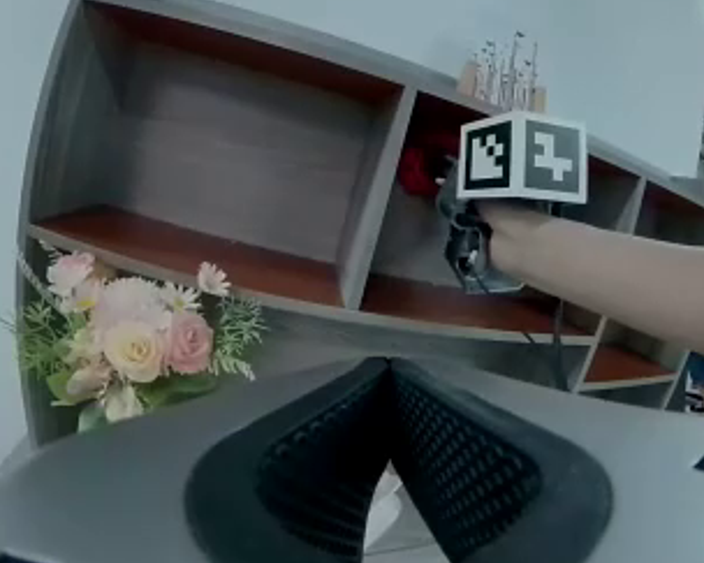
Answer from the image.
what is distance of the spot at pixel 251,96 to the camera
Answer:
About 35.5 cm.
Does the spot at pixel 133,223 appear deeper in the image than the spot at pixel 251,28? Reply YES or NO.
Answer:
YES.
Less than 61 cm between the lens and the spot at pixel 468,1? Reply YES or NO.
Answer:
YES.
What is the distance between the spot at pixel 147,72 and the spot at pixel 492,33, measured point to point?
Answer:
About 44.3 cm.
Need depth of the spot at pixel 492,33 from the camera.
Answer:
About 36.1 cm.
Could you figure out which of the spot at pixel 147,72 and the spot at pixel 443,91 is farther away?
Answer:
The spot at pixel 147,72.
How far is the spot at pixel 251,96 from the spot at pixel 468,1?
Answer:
About 31.4 cm.
